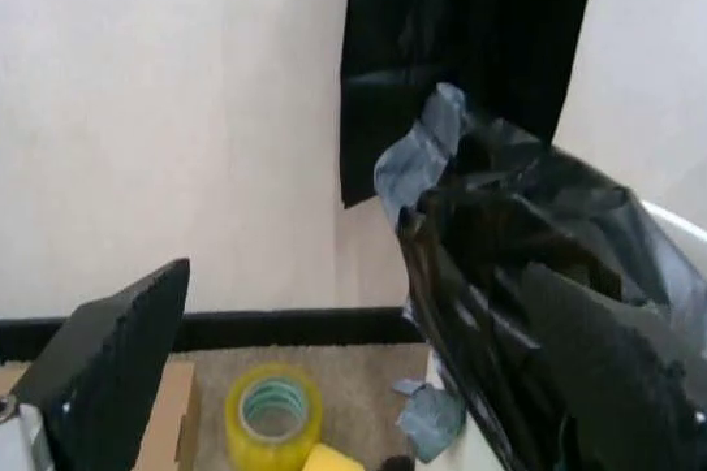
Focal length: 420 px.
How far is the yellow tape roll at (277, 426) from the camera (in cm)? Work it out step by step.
Real span ≈ 11.5 cm
Edges: (225, 426), (320, 426)
Span in the image = 320 - 225 = 95 px
Depth = focal length · real span / span in the image = 420 · 11.5 / 95 = 50.8 cm
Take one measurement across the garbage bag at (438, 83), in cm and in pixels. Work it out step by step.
Real span ≈ 22.6 cm
Edges: (341, 83), (568, 83)
Span in the image = 568 - 341 = 227 px
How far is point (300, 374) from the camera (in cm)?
57.0
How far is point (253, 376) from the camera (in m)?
0.561
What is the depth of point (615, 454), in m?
0.087
